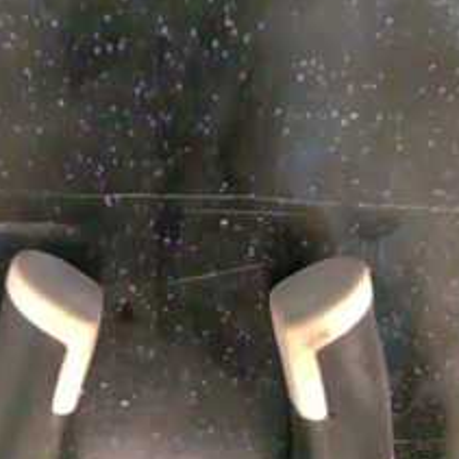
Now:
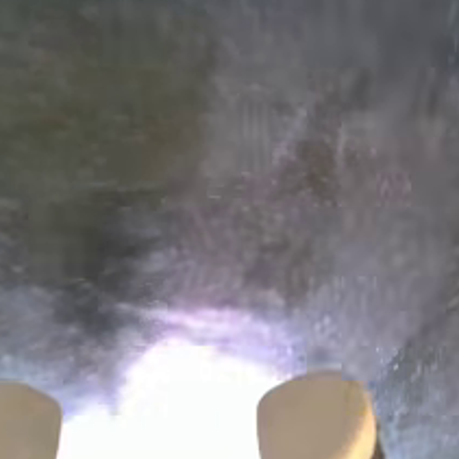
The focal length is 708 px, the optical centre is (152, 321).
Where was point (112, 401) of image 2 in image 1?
out of view
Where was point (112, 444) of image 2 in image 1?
out of view
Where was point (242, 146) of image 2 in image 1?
out of view
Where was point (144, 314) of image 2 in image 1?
out of view
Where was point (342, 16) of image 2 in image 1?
out of view
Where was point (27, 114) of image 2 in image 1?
out of view
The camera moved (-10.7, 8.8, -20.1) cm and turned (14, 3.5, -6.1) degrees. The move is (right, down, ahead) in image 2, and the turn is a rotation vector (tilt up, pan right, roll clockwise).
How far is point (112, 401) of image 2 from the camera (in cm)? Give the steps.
Same point in image 1: out of view, so can't triangulate
Depth by eye: about 29.9 cm
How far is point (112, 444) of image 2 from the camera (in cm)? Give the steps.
Same point in image 1: out of view, so can't triangulate
Depth by eye: about 30.0 cm
